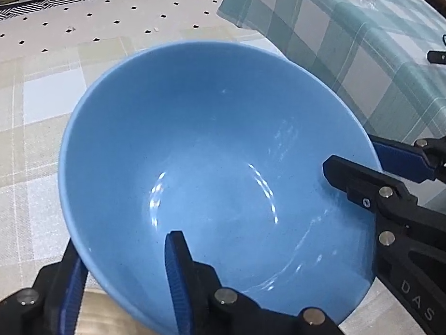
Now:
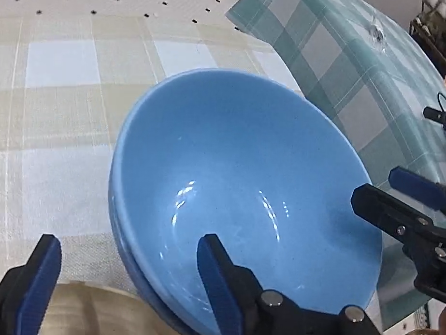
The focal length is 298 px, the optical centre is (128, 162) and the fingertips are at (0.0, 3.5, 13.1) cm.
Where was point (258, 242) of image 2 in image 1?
[251, 217]
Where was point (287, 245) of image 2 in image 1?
[283, 216]
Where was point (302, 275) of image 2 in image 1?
[300, 249]
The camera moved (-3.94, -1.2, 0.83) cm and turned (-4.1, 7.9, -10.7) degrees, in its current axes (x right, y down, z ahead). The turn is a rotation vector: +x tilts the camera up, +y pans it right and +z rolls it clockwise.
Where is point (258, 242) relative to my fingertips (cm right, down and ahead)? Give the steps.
In image 1: (251, 217)
Lens distortion: noticeable, but triangulation still works here
Corrected for the turn = (251, 217) rotated by (4.1, -7.9, 10.7) degrees = (195, 210)
Disparity in x = 195 - 258 = -63 px
Pixels from centre = 195 - 128 = 67 px
Depth = (focal length · move right - pixels from centre · move ahead) / disparity = (298 · (-3.94) - 67 · 0.83) / (-63) = (-1174.12 - 55.61) / (-63) = -1229.73 / (-63) = 19.5 cm
Right of the camera ≈ 9.4 cm
Down from the camera ≈ 5.8 cm
Offset = (right, down, depth) - fingertips = (9.4, 5.8, 19.5) - (0.0, 3.5, 13.1) = (9.4, 2.3, 6.4) cm
Would the fingertips close on that exact spot? no
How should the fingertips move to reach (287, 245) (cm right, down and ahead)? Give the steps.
In image 1: (283, 216)
Lens distortion: too large to triangulate
Estimated depth ≈ 18.0 cm
Right of the camera ≈ 11.1 cm
Down from the camera ≈ 5.8 cm
Offset = (right, down, depth) - fingertips = (11.1, 5.8, 18.0) - (0.0, 3.5, 13.1) = (11.1, 2.3, 4.9) cm
Would the fingertips close on that exact spot? no
